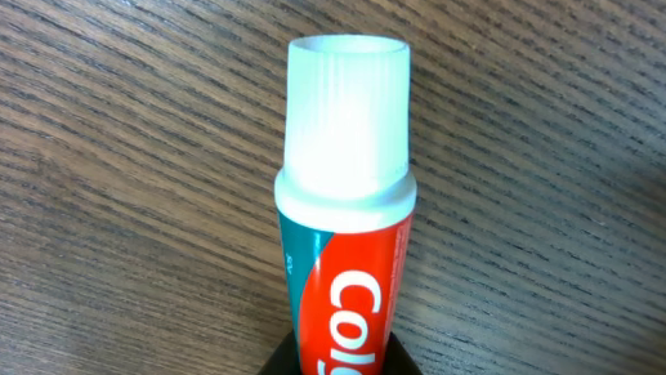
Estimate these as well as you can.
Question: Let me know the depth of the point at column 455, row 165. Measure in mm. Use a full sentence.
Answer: From the viewpoint of this photo, the point at column 455, row 165 is 77 millimeters away.

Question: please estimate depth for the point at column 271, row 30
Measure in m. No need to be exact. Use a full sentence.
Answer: Relative to the camera, the point at column 271, row 30 sits at a depth of 0.07 meters.

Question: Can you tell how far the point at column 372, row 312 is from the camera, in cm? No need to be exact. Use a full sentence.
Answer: The distance between the lens and the point at column 372, row 312 is 6 centimeters.

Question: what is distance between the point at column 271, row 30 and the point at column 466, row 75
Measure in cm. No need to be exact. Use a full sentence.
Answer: The real-world distance between the point at column 271, row 30 and the point at column 466, row 75 is approximately 3 centimeters.

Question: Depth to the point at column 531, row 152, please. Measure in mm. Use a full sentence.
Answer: The range from the camera to the point at column 531, row 152 is 76 millimeters.

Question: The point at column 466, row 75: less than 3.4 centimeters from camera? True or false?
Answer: False

